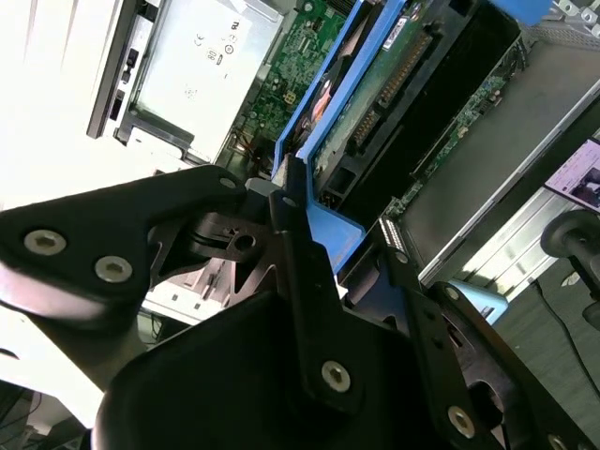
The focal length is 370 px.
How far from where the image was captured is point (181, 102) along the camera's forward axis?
30.2cm

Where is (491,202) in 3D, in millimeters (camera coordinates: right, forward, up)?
(175, 335, 18)

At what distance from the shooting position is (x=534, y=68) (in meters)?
0.39

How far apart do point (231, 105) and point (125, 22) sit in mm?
93

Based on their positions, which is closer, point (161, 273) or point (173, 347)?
point (173, 347)

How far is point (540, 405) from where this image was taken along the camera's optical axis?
3.57 inches

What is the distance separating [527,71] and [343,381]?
1.488 ft

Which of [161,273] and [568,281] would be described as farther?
[568,281]

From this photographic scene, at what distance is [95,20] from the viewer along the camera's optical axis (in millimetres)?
265

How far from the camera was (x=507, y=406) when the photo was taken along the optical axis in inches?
3.70

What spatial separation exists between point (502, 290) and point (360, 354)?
2.055ft

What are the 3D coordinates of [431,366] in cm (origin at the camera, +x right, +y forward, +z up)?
(2.9, 8.1, -3.2)

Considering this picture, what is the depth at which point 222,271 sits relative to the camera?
0.57 metres

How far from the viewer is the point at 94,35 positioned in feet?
0.89

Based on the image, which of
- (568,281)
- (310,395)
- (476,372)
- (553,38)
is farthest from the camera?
(568,281)

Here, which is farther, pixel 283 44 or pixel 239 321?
pixel 283 44

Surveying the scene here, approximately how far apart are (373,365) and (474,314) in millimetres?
57

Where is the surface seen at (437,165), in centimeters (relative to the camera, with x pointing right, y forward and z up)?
(17.8, 47.7, 7.3)

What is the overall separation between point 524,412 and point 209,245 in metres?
0.09

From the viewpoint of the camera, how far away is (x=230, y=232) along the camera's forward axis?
0.11 metres

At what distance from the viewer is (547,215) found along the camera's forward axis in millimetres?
534

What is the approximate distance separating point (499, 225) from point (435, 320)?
28.6 centimetres

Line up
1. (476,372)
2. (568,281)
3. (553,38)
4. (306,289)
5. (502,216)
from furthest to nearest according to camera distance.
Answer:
(568,281), (553,38), (502,216), (476,372), (306,289)
